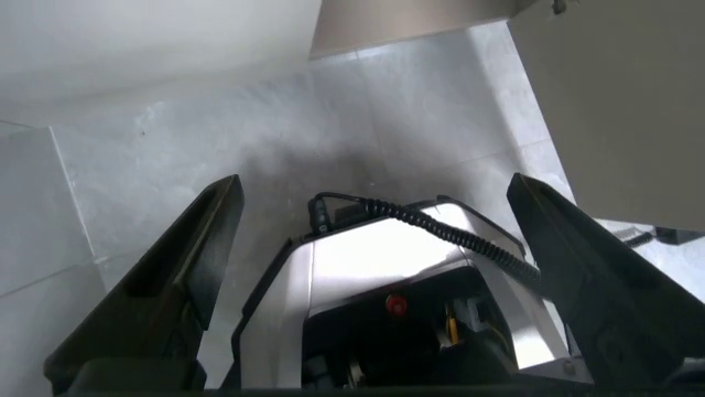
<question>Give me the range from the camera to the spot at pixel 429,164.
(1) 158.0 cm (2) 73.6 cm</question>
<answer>(2)</answer>
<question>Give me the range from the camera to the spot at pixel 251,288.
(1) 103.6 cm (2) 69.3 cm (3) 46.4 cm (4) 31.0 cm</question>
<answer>(2)</answer>
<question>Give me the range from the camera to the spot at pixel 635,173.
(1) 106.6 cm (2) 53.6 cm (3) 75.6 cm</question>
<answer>(2)</answer>
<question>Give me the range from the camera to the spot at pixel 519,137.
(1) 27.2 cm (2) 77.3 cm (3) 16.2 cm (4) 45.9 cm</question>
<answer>(2)</answer>
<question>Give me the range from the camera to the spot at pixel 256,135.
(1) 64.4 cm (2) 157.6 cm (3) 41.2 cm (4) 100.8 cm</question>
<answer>(1)</answer>
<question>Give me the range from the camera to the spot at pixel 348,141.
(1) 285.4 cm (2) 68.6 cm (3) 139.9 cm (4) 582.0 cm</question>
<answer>(2)</answer>
